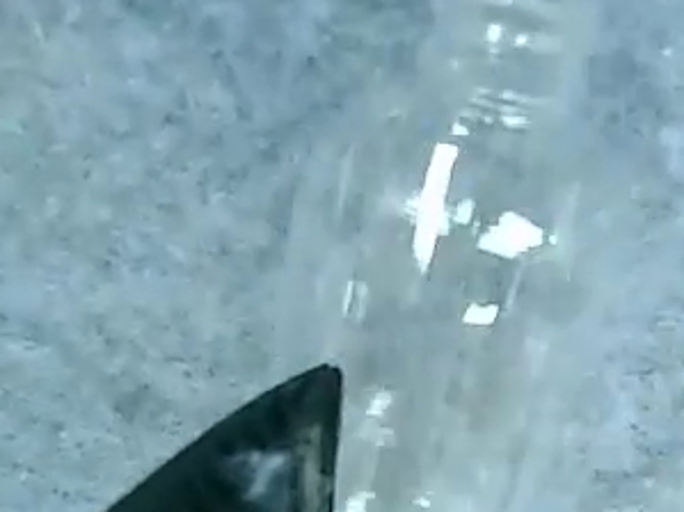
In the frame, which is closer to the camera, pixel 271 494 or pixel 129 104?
pixel 271 494

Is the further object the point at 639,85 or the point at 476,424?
the point at 476,424

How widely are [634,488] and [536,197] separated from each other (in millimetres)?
58

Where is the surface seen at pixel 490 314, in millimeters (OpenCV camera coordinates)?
(23, 9, 157)

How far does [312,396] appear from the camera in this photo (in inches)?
4.58

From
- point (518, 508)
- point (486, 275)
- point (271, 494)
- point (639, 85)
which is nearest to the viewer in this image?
point (271, 494)

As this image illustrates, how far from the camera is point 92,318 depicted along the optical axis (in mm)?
174

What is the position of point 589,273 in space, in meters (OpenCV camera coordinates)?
(0.036, 0.003, 0.150)

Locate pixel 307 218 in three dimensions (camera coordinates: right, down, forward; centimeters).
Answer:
(-0.5, -0.6, 15.5)

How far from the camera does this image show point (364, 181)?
149 mm

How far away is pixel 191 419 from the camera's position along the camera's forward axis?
18.2 cm

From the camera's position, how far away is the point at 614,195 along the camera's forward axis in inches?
5.57

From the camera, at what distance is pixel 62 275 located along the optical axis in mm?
170

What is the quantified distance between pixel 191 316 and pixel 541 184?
0.06 meters

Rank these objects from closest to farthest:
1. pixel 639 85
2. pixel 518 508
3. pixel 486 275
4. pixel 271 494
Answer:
pixel 271 494 < pixel 639 85 < pixel 486 275 < pixel 518 508

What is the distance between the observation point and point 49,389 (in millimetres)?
185

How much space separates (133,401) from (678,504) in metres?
0.09

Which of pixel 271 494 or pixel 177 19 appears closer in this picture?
pixel 271 494

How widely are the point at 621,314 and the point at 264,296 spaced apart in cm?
5.5

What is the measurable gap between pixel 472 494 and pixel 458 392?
0.02 meters

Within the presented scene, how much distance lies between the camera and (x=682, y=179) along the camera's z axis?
0.14 m

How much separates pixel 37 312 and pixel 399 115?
0.238 ft

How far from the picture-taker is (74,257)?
0.550ft
